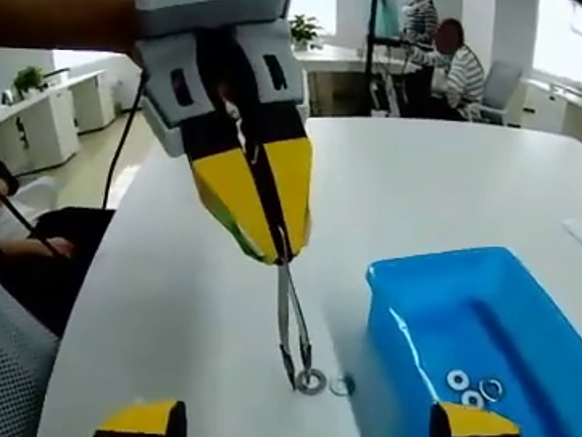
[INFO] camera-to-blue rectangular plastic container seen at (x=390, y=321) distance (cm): 18
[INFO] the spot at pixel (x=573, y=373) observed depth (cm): 14
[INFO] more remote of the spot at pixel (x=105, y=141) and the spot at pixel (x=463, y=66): spot at pixel (x=105, y=141)
